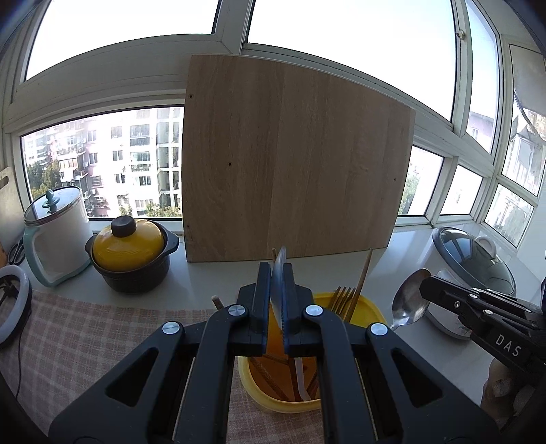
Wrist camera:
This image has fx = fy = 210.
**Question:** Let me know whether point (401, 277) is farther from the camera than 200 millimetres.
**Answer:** yes

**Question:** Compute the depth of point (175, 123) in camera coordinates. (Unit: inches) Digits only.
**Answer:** 16.1

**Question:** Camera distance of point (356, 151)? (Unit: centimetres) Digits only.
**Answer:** 42.3

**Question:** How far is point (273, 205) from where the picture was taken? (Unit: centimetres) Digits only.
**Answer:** 42.0

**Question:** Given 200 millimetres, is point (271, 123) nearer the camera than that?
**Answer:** no

